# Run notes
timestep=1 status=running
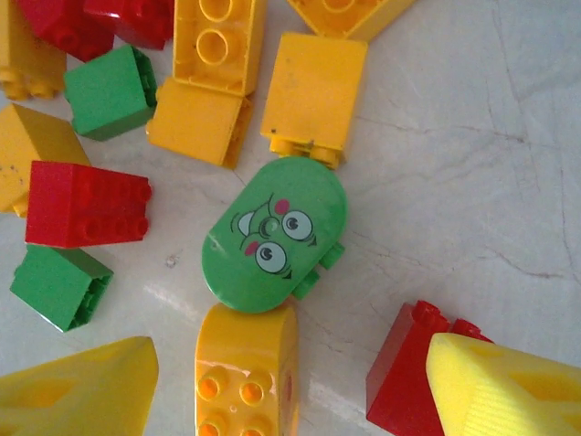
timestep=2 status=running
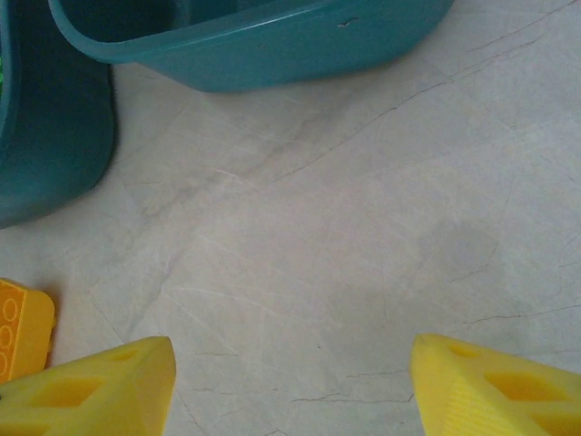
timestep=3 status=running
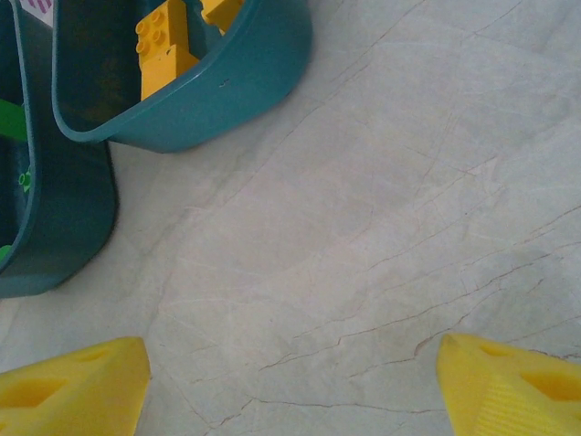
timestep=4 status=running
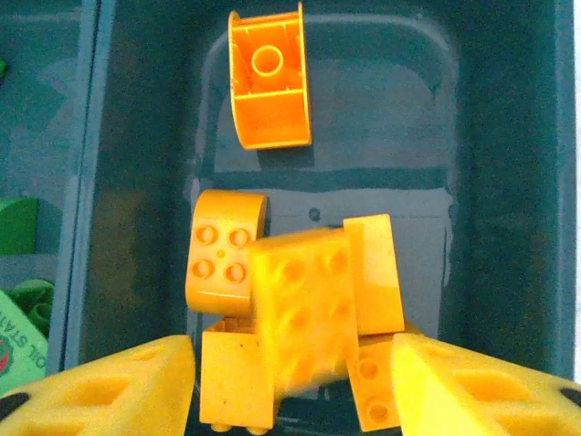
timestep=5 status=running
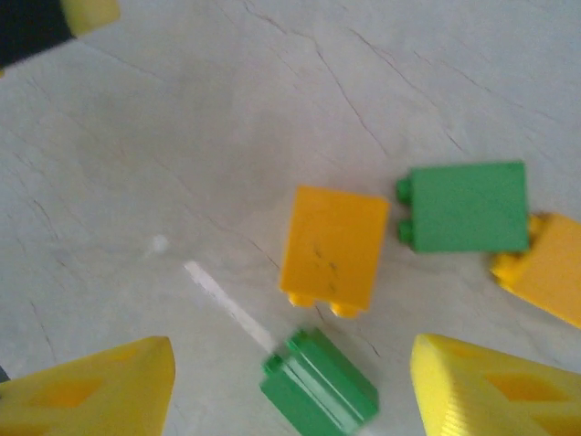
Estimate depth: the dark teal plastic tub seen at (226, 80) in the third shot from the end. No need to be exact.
approx. 17 cm
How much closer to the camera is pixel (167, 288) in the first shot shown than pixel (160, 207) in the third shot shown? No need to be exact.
8 cm
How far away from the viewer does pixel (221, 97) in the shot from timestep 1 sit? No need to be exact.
approx. 15 cm
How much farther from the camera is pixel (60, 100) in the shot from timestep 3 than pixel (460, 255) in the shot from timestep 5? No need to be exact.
7 cm
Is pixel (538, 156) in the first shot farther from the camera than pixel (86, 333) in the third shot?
no
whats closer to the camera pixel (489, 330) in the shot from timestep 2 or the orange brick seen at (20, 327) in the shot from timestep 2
pixel (489, 330) in the shot from timestep 2
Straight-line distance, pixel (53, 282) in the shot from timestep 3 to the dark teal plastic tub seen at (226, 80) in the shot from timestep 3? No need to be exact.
approx. 23 cm
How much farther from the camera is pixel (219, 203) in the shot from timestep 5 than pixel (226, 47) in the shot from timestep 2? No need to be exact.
5 cm
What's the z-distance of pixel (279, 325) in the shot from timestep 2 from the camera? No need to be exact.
approx. 16 cm
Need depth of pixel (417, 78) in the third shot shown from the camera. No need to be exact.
approx. 17 cm
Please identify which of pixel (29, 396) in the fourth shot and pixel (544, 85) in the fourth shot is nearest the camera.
pixel (29, 396) in the fourth shot
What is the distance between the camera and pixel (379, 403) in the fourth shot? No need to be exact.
approx. 14 cm
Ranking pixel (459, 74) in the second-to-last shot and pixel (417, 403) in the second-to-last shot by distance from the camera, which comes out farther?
pixel (459, 74) in the second-to-last shot
